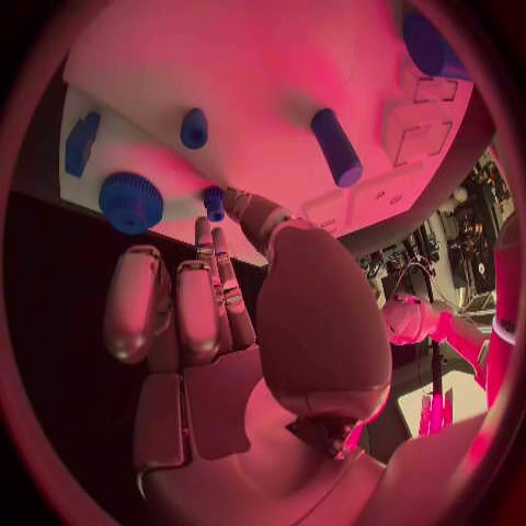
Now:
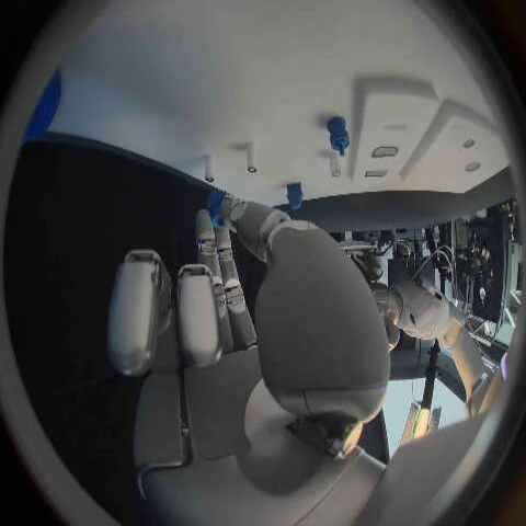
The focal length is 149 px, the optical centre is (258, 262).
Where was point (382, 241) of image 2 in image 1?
[374, 264]
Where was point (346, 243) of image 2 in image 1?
hidden
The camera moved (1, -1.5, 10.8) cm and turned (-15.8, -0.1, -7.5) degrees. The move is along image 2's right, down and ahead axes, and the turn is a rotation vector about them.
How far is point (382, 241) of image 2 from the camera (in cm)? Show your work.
Match in image 1: (374, 264)
Lens distortion: too large to triangulate
Estimated depth ≈ 110.6 cm
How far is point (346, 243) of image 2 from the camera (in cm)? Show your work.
Match in image 1: hidden, so can't triangulate
Estimated depth ≈ 136.9 cm
